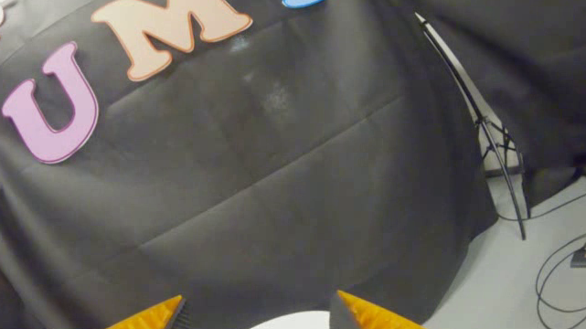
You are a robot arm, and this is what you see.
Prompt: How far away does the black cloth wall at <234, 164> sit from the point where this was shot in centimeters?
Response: 69.9 centimetres

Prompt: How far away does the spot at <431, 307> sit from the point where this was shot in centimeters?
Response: 76.9 centimetres

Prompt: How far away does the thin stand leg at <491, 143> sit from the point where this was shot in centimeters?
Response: 87.4 centimetres

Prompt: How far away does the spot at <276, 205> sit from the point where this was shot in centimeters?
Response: 70.6 centimetres

